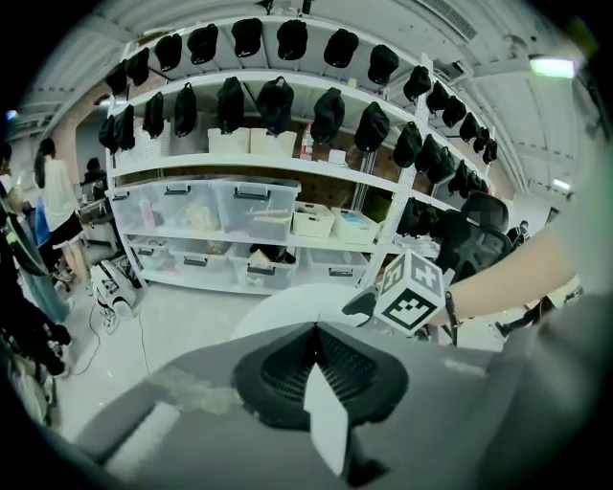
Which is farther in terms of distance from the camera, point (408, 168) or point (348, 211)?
point (348, 211)

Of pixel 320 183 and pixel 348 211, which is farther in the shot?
pixel 320 183

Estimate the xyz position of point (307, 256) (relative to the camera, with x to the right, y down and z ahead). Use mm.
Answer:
(-12, 52, 940)

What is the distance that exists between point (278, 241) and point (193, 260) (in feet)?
1.812

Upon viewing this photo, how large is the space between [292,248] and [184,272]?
831 millimetres

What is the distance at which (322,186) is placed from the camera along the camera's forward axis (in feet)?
4.271

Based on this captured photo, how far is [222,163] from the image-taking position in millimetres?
577

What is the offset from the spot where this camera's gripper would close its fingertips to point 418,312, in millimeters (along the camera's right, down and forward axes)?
(123, 23, 32)

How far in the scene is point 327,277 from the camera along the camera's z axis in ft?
3.086

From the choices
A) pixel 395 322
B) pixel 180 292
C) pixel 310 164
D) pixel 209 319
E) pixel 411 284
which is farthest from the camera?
pixel 180 292

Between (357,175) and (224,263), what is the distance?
3.108 ft

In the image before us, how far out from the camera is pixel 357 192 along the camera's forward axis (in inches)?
52.55

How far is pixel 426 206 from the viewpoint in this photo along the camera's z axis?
816mm

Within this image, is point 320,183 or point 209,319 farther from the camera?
point 320,183

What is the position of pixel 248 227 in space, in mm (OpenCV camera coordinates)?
(-320, -114, 718)

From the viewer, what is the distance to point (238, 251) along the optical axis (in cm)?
88.2

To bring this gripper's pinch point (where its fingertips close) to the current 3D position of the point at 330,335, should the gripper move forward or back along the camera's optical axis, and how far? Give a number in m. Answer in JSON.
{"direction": "back", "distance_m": 0.022}

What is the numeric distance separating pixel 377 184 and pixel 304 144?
1.515ft

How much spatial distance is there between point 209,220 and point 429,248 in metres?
1.693

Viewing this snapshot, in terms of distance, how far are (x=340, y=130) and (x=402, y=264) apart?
135.3 centimetres

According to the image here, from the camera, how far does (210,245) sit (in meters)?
0.919

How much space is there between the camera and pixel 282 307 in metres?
0.372

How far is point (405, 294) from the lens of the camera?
5.62 inches

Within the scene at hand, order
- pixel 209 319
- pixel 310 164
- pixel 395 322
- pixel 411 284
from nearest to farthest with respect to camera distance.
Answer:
pixel 411 284 → pixel 395 322 → pixel 310 164 → pixel 209 319

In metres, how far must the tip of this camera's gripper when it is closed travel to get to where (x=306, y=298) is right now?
0.319

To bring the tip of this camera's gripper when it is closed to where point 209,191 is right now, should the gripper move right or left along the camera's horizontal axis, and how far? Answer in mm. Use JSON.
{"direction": "left", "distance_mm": 509}

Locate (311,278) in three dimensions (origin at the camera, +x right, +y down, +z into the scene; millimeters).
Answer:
(13, 198, 941)
